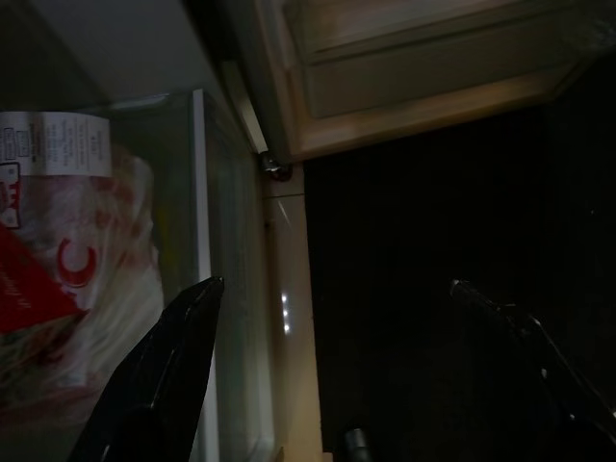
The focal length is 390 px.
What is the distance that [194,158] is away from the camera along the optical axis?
46.0 centimetres

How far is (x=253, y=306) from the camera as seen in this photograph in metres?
0.629

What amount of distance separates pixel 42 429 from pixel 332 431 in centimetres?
44.6

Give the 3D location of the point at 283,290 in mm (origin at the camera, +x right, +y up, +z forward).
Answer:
(-53, -112, 725)

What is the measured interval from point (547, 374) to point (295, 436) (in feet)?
2.198

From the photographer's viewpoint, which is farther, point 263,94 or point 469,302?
point 263,94

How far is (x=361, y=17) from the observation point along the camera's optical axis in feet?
1.350

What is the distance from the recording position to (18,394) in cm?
31.5

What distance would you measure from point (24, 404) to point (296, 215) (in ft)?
1.688

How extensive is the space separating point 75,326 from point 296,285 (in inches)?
16.97

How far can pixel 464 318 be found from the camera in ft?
0.349

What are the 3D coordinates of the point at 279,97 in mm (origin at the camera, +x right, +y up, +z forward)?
(-42, 169, 505)

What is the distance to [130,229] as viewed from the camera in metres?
0.406

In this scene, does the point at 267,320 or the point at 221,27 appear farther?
the point at 267,320

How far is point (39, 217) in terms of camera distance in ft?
1.116

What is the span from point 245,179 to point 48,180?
14.34 inches

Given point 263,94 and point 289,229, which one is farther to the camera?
point 289,229

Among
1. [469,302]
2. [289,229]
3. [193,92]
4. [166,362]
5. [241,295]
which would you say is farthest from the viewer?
[289,229]

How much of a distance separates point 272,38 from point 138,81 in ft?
0.588

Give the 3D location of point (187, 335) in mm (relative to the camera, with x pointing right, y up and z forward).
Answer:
(-26, -22, 80)

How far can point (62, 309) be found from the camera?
0.315 metres

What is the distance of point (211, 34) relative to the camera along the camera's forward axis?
408mm

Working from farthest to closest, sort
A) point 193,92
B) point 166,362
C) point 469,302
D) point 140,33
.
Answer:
point 193,92 > point 140,33 > point 469,302 > point 166,362
